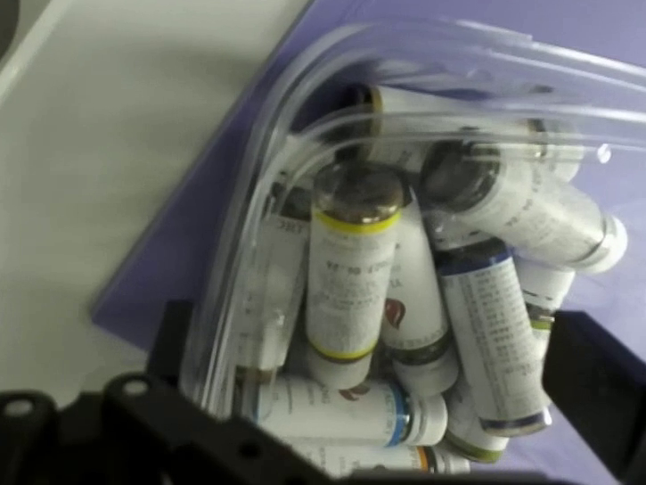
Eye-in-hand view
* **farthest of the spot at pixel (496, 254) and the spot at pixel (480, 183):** the spot at pixel (496, 254)
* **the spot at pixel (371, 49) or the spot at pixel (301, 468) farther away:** the spot at pixel (371, 49)
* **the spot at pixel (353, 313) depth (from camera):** 19.2cm
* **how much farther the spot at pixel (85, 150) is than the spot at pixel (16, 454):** 10.2cm
